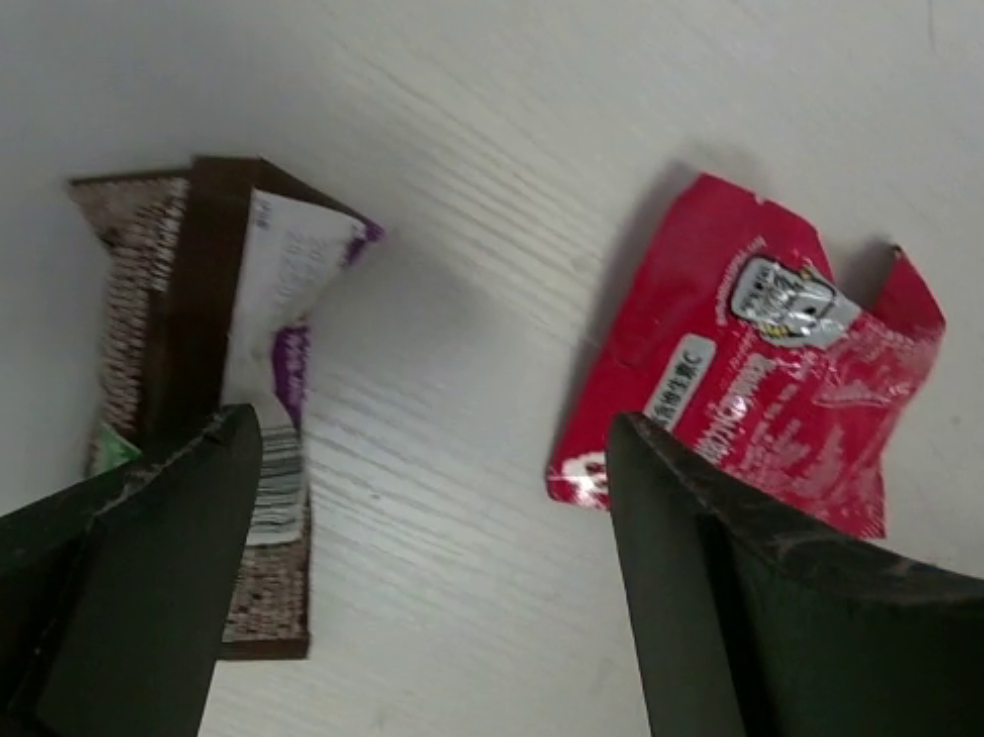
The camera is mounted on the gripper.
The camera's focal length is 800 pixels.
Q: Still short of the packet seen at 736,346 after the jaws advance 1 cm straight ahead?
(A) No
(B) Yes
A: B
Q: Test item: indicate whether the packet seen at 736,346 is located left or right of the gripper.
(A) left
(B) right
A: B
